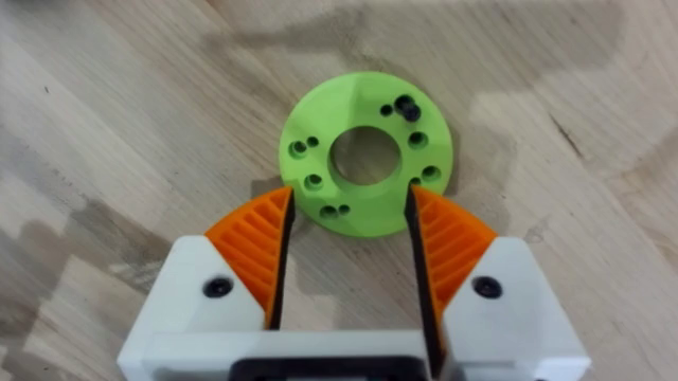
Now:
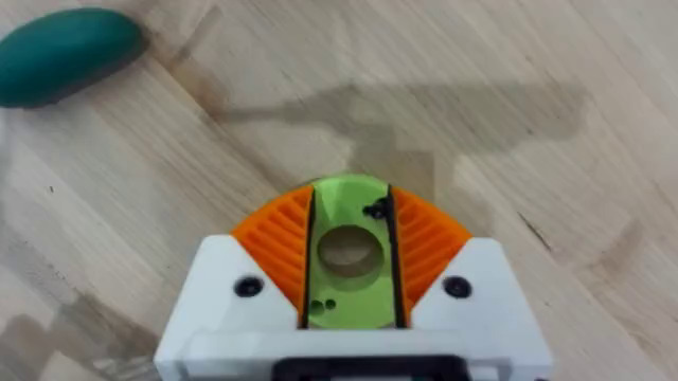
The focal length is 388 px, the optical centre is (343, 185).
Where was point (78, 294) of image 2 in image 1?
[87, 201]
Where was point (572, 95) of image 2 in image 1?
out of view
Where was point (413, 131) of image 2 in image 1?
[439, 20]
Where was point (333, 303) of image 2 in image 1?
[347, 208]
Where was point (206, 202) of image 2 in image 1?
[210, 104]
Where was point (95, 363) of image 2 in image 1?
[112, 267]
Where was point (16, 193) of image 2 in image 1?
[10, 93]
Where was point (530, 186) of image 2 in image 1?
[566, 85]
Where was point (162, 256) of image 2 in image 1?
[168, 162]
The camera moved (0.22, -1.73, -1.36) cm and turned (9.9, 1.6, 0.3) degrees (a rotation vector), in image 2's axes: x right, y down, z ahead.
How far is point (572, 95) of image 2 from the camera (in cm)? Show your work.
Same point in image 1: out of view, so can't triangulate
Depth ≈ 21.2 cm
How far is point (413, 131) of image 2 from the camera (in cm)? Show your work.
Same point in image 1: (439, 20)
Lens distortion: small
With the camera's turn undone = (439, 20) rotated by (-9.9, -1.6, -0.3) degrees = (422, 95)
Shift in y = 95 − 131 = -36 px
Pixels from centre = 95 − 185 = -90 px
Depth = (focal length × move down − pixels from centre × move ahead) ÷ shift = (388 × (-1.73) − (-90) × (-1.36)) ÷ (-36) = (-671.24 − 122.4) ÷ (-36) = -793.64 ÷ (-36) = 22.0 cm
